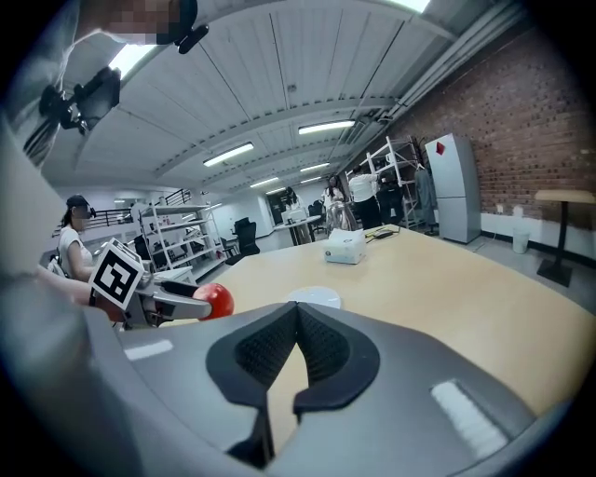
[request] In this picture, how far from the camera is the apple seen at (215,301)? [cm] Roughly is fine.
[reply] 21
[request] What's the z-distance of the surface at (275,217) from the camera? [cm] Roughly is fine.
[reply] 516
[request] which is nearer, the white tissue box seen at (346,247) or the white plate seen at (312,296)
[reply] white plate
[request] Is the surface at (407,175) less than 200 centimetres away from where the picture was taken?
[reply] no
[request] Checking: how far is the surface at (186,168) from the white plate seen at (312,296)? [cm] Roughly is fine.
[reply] 434
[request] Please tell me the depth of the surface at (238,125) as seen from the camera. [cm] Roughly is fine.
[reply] 217
